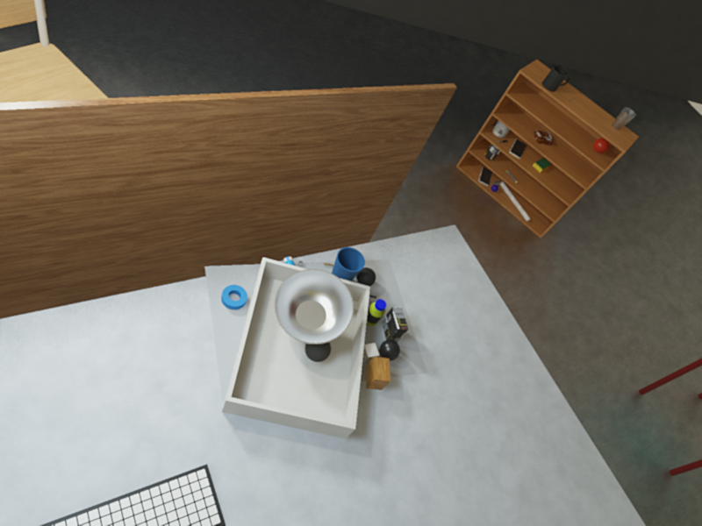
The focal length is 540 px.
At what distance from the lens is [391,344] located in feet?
4.62

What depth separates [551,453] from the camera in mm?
1440

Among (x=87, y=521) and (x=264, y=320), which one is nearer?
(x=87, y=521)

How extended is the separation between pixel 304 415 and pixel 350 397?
0.15 m

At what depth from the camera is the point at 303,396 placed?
4.295 feet

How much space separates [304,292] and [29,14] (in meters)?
1.54

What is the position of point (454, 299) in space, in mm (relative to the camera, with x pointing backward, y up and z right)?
(-1639, -111, 315)

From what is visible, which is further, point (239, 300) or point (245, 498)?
point (239, 300)

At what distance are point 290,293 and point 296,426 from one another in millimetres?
327

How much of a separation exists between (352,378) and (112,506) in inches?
23.03

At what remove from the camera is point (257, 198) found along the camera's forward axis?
174.9 centimetres

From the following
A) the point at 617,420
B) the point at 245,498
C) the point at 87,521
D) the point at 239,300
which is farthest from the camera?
the point at 617,420

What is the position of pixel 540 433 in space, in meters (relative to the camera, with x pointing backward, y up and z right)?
(-1.465, -0.466, 0.519)

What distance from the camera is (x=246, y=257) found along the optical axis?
6.645 feet

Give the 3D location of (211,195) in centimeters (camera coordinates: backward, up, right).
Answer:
(-163.4, 20.7, -42.7)

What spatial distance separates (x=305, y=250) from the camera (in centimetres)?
217.8

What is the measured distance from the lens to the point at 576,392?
2.52m

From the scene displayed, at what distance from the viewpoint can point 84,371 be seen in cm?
118.9

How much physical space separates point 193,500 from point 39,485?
11.54 inches

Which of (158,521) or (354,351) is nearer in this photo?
(158,521)

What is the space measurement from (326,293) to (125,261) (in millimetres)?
749

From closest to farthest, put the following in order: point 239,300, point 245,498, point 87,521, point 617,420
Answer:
point 87,521 < point 245,498 < point 239,300 < point 617,420

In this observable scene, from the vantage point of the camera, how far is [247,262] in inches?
81.23
